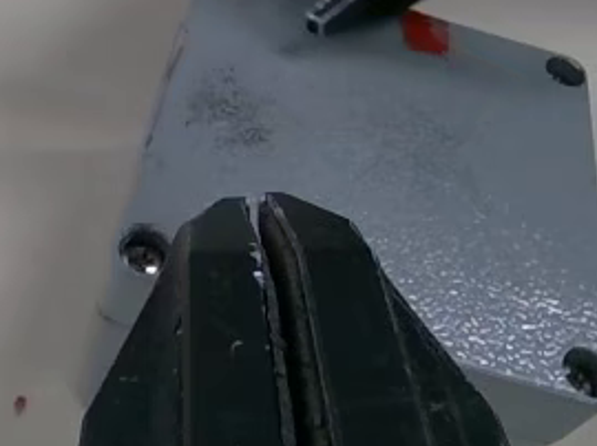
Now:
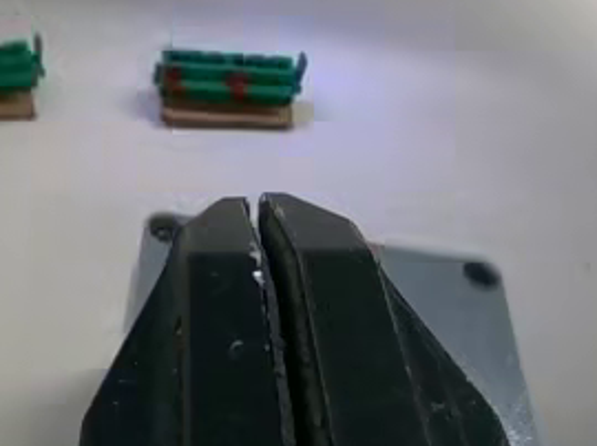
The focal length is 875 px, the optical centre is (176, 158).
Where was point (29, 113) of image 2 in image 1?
out of view
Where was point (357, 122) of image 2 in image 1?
out of view
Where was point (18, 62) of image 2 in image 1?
out of view
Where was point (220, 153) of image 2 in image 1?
out of view
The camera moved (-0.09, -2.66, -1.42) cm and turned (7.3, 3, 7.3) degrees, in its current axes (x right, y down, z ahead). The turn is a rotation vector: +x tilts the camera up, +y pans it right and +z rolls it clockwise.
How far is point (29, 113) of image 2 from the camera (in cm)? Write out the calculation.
In image 1: out of view, so can't triangulate
Depth ≈ 26.0 cm
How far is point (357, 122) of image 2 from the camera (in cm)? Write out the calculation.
In image 1: out of view, so can't triangulate
Depth ≈ 28.0 cm
